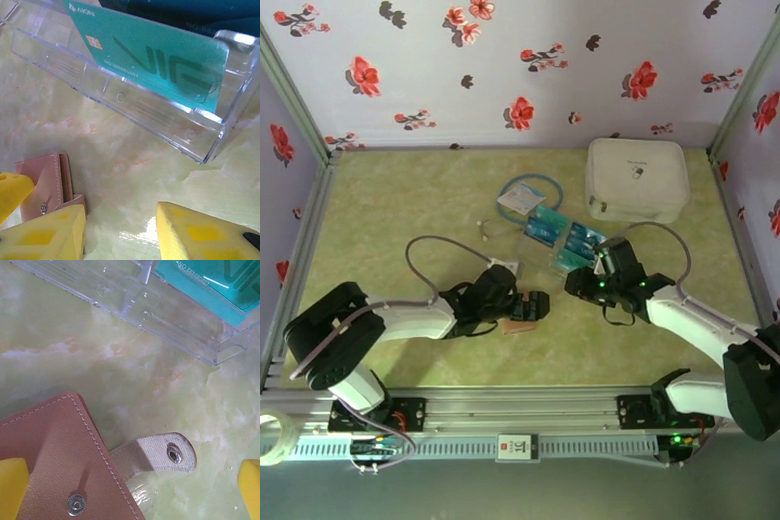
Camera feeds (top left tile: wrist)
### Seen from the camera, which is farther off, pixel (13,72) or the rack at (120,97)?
Pixel (13,72) lies farther out.

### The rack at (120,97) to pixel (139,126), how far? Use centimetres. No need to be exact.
~3 centimetres

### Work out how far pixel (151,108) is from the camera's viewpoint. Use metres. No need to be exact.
Pixel (151,108) sits about 0.16 metres away.

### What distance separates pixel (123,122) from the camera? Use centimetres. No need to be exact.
About 17 centimetres.

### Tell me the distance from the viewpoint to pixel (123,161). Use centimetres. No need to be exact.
Estimated at 17 centimetres.

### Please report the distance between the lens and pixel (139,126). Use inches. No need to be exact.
It's 6 inches away.

